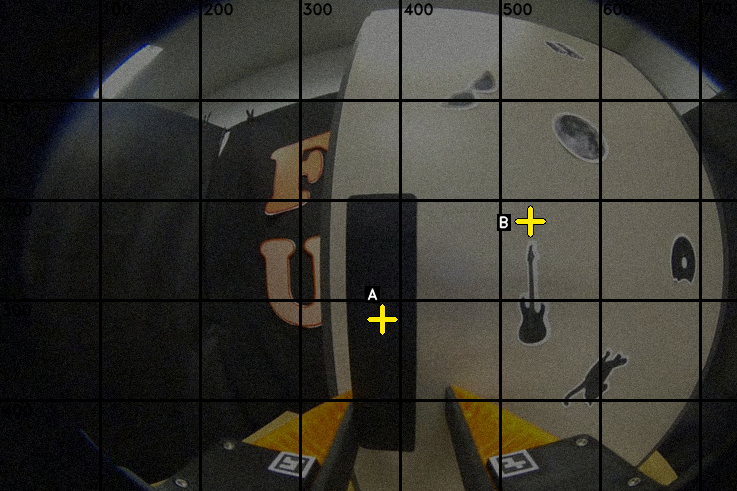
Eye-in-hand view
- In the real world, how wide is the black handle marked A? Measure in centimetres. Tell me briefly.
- About 3.2cm, judging by the image.
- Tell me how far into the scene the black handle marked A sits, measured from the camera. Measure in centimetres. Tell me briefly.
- Close to 12.3cm.
